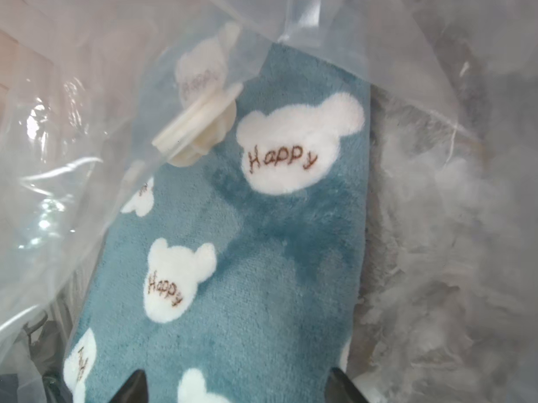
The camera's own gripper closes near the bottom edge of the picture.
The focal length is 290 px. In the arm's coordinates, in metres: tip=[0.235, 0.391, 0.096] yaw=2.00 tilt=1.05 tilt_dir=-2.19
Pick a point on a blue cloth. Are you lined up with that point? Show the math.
Blue cloth: pixel (263, 329)
Going straight down, the gripper lands at: (311, 378)
Offset right in the image ~ -0.023 m
Offset up in the image ~ 0.019 m
Image right, in the arm's axes = (cos(yaw), sin(yaw)) = (cos(2.00), sin(2.00)) = (-0.416, 0.909)
Image up, in the arm's axes = (-sin(yaw), cos(yaw)) = (-0.909, -0.416)
Move = offset right * image right + offset up * image up = -0.023 * (-0.416, 0.909) + 0.019 * (-0.909, -0.416) = (-0.008, -0.029) m
Target = tip + move = (0.235, 0.391) + (-0.008, -0.029) = (0.227, 0.362) m
Length of the move = sqrt((-0.008)**2 + (-0.029)**2) = 0.030 m
Lined up (within 0.02 m)? 0.030 >= 0.02, so no
